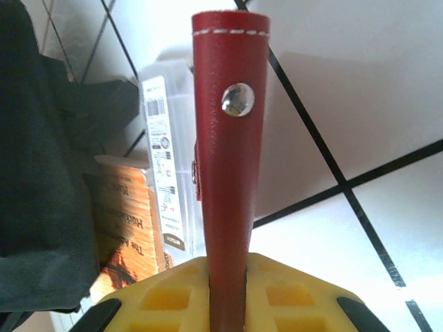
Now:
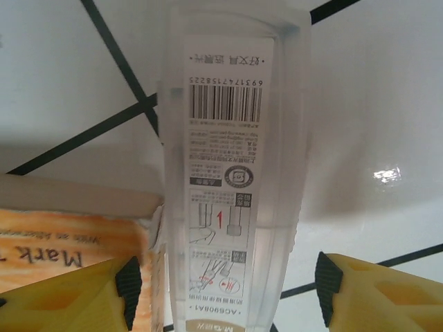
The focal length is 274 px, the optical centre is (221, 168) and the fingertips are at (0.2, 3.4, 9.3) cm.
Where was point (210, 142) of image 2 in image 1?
[154, 127]
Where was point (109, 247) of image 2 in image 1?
[134, 184]
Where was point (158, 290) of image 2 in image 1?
[154, 213]
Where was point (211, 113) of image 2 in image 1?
[153, 113]
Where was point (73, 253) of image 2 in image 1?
[125, 187]
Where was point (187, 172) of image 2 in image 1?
[151, 143]
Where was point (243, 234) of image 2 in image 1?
[171, 176]
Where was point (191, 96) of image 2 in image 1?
[147, 107]
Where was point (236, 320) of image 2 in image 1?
[180, 235]
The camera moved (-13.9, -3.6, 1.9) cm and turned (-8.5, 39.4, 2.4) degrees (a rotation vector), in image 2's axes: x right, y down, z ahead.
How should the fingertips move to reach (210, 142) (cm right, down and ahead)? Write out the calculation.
Same point in image 1: (154, 127)
Lens distortion: small
Corrected for the turn = (154, 127) rotated by (8.5, -39.4, -2.4) degrees = (-163, 52)
Disparity in x = -163 − 210 = -373 px
Pixels from centre = -163 − 221 = -384 px
Depth = (focal length × move right − pixels from centre × move ahead) / disparity = (274 × (-13.9) − (-384) × 1.9) / (-373) = (-3808.6 − (-729.6)) / (-373) = -3079 / (-373) = 8.3 cm
Right of the camera = (x − centre x) × depth / focal length = (210 − 221) × 8.3 / 274 = -0.3 cm
Down from the camera = (y − centre y) × depth / focal length = (142 − 168) × 8.3 / 274 = -0.8 cm
From the fingertips = (right, down, depth) − fingertips = (-0.3, -0.8, 8.3) − (0.2, 3.4, 9.3) = (-0.5, -4.2, -1.0) cm
Would closing now pinch that exact spot? no
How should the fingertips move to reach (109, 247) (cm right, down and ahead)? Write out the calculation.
Same point in image 1: (134, 184)
Lens distortion: small
Corrected for the turn = (134, 184) rotated by (8.5, -39.4, -2.4) degrees = (-201, 150)
Disparity in x = -201 − 109 = -310 px
Pixels from centre = -201 − 221 = -422 px
Depth = (focal length × move right − pixels from centre × move ahead) / disparity = (274 × (-13.9) − (-422) × 1.9) / (-310) = (-3808.6 − (-801.8)) / (-310) = -3006.8 / (-310) = 9.7 cm
Right of the camera = (x − centre x) × depth / focal length = (109 − 221) × 9.7 / 274 = -4.0 cm
Down from the camera = (y − centre y) × depth / focal length = (247 − 168) × 9.7 / 274 = 2.8 cm
From the fingertips = (right, down, depth) − fingertips = (-4.0, 2.8, 9.7) − (0.2, 3.4, 9.3) = (-4.2, -0.6, 0.4) cm
Would closing now pinch that exact spot? maybe
